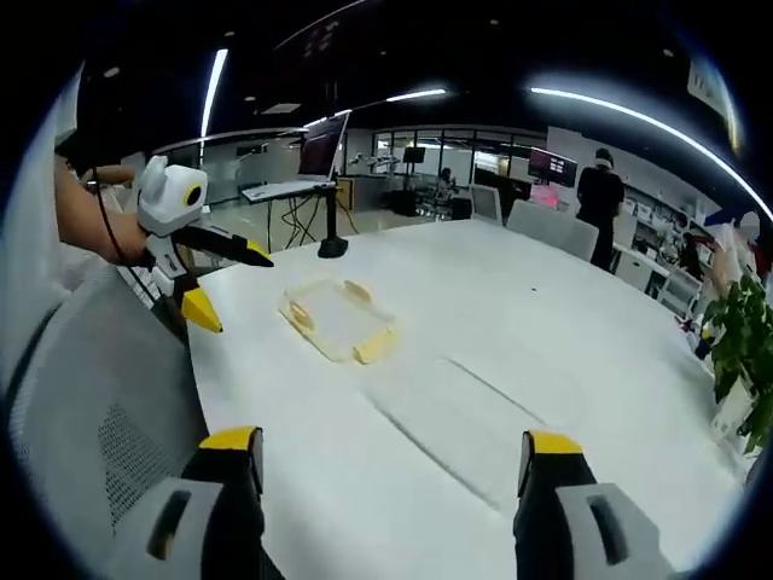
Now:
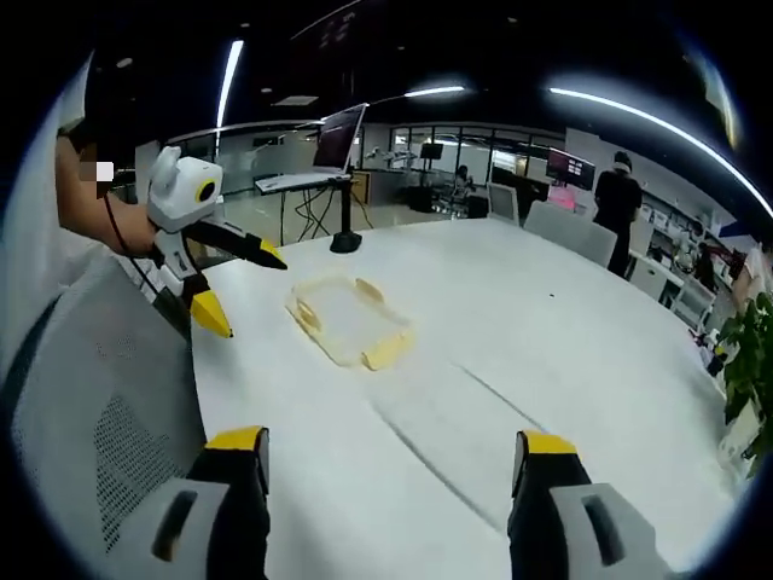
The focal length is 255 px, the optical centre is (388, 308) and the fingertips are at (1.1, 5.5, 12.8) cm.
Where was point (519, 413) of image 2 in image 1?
[513, 403]
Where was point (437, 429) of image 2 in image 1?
[431, 417]
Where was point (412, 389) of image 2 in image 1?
[403, 380]
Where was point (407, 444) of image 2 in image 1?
[402, 431]
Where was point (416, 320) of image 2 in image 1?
[402, 318]
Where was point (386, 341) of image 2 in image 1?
[374, 337]
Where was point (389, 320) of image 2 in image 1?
[377, 318]
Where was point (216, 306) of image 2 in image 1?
[206, 303]
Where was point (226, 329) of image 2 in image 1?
[216, 323]
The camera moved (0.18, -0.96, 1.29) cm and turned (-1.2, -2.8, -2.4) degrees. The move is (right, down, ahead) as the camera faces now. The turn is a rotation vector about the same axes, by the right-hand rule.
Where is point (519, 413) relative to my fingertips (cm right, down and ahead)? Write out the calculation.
In image 1: (513, 403)
Lens distortion: too large to triangulate
Depth ≈ 21.9 cm
Right of the camera ≈ 13.5 cm
Down from the camera ≈ 10.8 cm
From the fingertips = (right, down, depth) − fingertips = (13.5, 10.8, 21.9) − (1.1, 5.5, 12.8) = (12.4, 5.3, 9.1) cm
Between the fingers? no
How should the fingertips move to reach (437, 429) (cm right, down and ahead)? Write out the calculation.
In image 1: (431, 417)
Lens distortion: too large to triangulate
Depth ≈ 20.6 cm
Right of the camera ≈ 4.4 cm
Down from the camera ≈ 10.8 cm
From the fingertips = (right, down, depth) − fingertips = (4.4, 10.8, 20.6) − (1.1, 5.5, 12.8) = (3.3, 5.3, 7.8) cm
Between the fingers? no
